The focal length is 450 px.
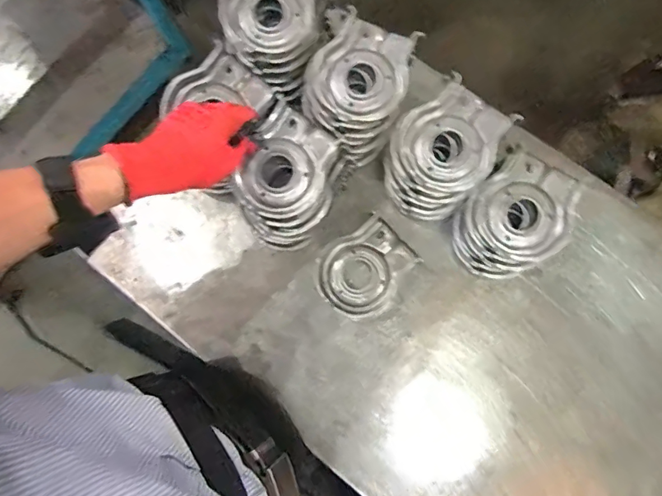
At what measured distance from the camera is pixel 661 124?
1.079 m

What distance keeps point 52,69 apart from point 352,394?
4.389 feet

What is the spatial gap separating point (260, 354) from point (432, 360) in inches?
8.41

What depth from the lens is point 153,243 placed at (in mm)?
615

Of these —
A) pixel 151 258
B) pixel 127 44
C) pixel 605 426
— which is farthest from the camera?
pixel 127 44

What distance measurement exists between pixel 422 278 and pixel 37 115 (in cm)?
132.5

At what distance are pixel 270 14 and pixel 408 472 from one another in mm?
596

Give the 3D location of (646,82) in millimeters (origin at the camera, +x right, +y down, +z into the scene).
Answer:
(980, -517, 1309)

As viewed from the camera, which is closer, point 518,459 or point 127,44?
point 518,459

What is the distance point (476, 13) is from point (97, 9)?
1396 mm

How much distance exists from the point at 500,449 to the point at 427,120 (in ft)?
1.305

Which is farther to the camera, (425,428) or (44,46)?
(44,46)

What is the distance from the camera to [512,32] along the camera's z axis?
175.2 centimetres

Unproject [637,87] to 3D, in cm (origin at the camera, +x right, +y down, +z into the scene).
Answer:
(96.0, -50.5, 132.2)

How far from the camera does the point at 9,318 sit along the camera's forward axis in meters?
1.331

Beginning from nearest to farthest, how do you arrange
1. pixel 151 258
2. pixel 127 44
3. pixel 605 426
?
pixel 605 426, pixel 151 258, pixel 127 44

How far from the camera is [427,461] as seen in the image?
528mm

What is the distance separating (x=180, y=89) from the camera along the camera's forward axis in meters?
0.528

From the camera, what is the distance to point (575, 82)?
156.2 centimetres

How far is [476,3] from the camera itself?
180.0 cm

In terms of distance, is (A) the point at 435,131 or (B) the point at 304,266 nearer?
(A) the point at 435,131

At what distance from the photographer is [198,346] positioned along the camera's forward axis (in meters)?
0.574

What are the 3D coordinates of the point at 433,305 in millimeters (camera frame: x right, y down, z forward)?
(129, 73, 556)
